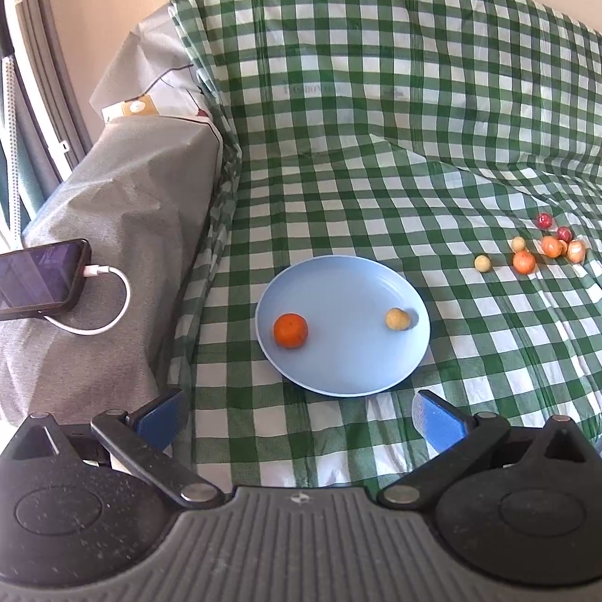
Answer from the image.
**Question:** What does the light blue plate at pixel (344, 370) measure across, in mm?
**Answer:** About 199 millimeters

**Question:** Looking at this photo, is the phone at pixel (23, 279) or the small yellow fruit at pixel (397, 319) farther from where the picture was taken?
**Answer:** The small yellow fruit

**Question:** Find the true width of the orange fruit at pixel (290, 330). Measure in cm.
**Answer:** About 3.9 centimeters

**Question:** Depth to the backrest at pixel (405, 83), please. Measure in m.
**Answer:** About 0.553 meters

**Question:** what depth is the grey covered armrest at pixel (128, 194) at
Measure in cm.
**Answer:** About 33.8 centimeters

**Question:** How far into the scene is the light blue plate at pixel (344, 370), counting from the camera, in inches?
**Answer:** About 14.4 inches

